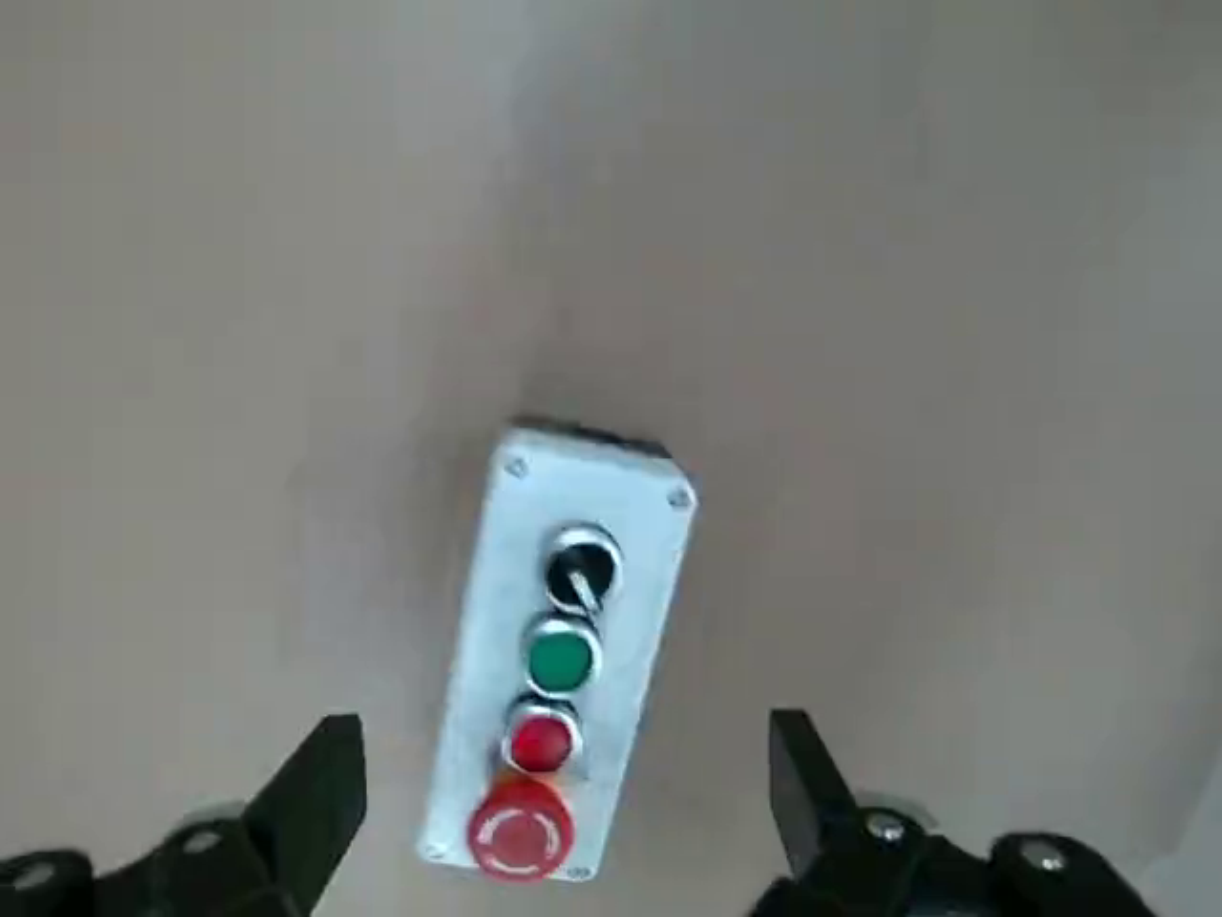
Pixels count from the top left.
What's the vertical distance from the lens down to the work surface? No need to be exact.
Roughly 307 mm.
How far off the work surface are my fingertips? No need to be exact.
Roughly 169 mm.
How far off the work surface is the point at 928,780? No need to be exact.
Roughly 0 mm.
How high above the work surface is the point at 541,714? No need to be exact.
Roughly 77 mm.
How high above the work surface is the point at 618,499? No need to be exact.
Roughly 65 mm.
